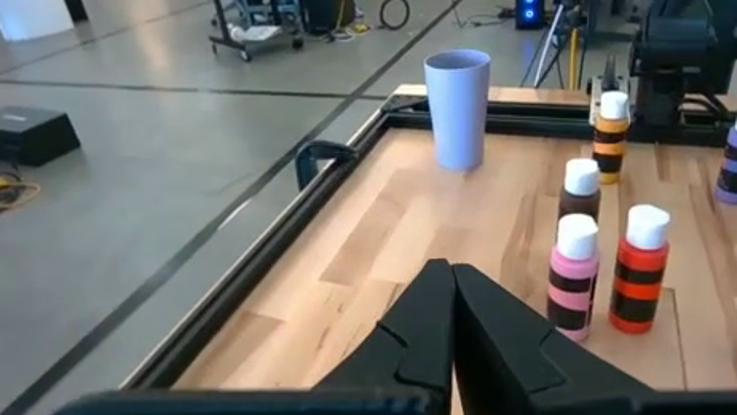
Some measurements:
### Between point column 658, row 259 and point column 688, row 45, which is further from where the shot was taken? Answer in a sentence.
Point column 688, row 45 sits farther back.

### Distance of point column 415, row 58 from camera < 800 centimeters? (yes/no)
Yes

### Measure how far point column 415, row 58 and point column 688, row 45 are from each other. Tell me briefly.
Roughly 333.6 centimeters.

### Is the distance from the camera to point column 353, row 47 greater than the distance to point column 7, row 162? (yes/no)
Yes

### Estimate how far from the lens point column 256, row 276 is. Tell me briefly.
Roughly 49.5 centimeters.

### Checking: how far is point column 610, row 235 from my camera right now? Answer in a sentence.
It's roughly 48.9 centimeters from the lens.

